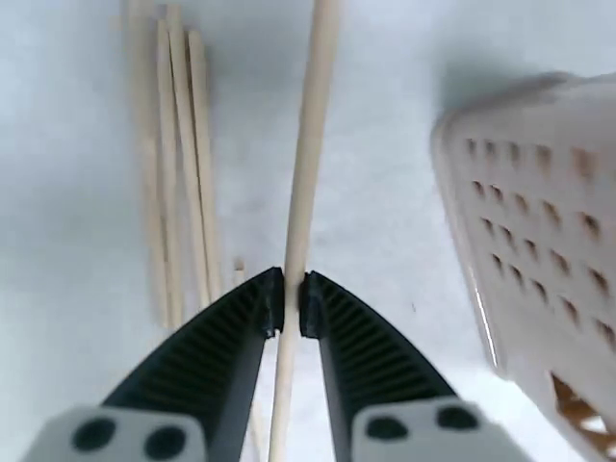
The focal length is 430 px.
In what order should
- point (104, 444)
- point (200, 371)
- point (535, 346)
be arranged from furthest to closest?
point (535, 346) > point (200, 371) > point (104, 444)

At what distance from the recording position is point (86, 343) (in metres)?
0.197

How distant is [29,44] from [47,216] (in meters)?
0.068

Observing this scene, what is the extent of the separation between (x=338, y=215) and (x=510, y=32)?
0.335ft

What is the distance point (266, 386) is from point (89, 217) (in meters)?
0.110

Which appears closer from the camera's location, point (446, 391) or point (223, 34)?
point (446, 391)

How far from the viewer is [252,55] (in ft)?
0.568

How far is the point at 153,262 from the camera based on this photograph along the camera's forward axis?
0.191 meters

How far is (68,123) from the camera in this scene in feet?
0.574

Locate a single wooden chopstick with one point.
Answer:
(306, 164)

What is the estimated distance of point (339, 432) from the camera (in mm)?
87

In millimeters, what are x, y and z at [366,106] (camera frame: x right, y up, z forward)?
(21, 52, 181)

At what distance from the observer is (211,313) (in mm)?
113

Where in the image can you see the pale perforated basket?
(539, 222)

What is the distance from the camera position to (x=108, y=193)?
183mm

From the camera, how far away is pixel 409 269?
20.0 cm

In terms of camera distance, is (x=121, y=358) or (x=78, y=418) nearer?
(x=78, y=418)

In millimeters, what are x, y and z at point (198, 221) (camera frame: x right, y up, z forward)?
(-51, 4, 188)
